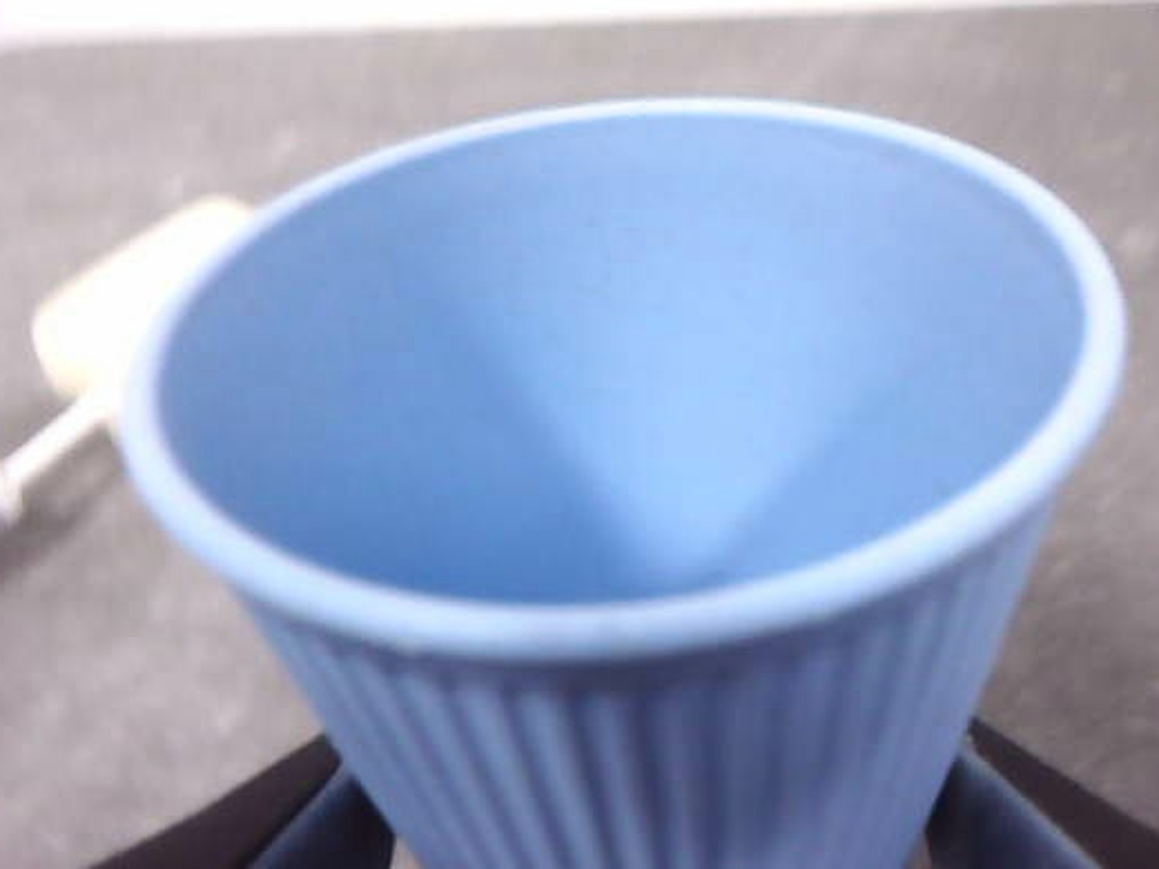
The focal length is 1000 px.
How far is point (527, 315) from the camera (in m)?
0.119
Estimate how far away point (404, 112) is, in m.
0.527
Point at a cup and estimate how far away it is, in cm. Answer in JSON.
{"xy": [625, 446], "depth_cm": 13.1}
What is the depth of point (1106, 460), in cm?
25.3
